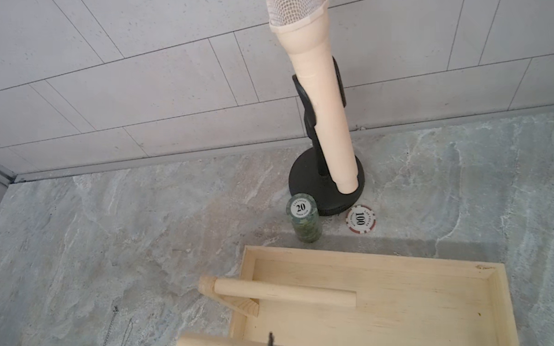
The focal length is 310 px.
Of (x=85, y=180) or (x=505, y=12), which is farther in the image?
(x=85, y=180)

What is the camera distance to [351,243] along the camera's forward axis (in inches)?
17.02

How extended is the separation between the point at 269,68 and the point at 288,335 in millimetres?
340

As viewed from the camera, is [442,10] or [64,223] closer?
[442,10]

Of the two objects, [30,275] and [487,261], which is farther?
[30,275]

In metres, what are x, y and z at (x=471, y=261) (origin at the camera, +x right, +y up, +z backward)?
(0.219, -0.095, -0.361)

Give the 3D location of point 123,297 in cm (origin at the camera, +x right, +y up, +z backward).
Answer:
(-24.7, -18.7, -47.8)

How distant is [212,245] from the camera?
19.08 inches

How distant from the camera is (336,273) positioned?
0.413 meters

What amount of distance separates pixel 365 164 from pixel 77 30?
44.7 cm

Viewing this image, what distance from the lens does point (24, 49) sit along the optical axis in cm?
44.6

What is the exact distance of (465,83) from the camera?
45.9 cm

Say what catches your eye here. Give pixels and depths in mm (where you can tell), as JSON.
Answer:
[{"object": "black round-based stand", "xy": [325, 184]}, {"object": "red-and-white chip", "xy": [360, 220], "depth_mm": 442}]

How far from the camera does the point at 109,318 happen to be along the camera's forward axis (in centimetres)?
46.6

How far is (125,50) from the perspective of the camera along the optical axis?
17.28 inches

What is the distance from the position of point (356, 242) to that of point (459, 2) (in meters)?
0.293

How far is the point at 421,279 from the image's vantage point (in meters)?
0.387

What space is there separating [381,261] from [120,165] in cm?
52.8
